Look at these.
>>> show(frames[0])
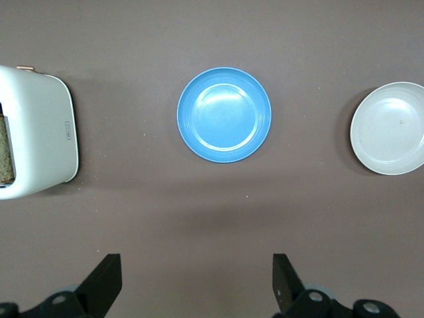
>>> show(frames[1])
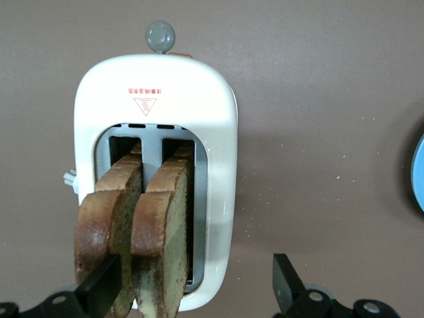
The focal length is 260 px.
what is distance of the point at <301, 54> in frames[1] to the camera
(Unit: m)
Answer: 0.323
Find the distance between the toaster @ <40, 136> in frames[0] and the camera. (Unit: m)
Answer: 0.443
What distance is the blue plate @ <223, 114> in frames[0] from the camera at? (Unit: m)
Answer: 0.557
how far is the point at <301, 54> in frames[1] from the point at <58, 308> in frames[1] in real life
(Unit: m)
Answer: 0.341
